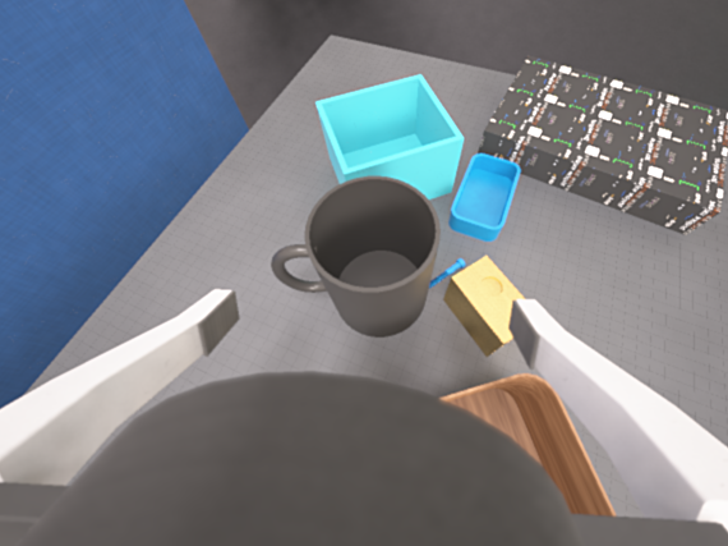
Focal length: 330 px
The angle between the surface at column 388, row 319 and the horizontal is 90 degrees.
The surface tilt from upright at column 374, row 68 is 90 degrees.
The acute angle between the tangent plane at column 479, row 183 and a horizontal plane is 0 degrees.
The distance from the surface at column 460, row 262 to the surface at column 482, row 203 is 3.2 inches.
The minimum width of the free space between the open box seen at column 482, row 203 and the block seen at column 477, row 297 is 1.8 inches.
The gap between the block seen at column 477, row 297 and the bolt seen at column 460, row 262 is 0.6 inches.
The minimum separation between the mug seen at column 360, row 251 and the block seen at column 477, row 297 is 0.6 inches.
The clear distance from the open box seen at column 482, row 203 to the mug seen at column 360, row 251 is 2.2 inches.
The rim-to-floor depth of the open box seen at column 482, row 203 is 0.8 inches.
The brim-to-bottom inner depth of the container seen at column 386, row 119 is 2.9 inches.
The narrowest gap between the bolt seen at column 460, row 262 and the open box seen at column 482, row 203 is 1.3 inches.
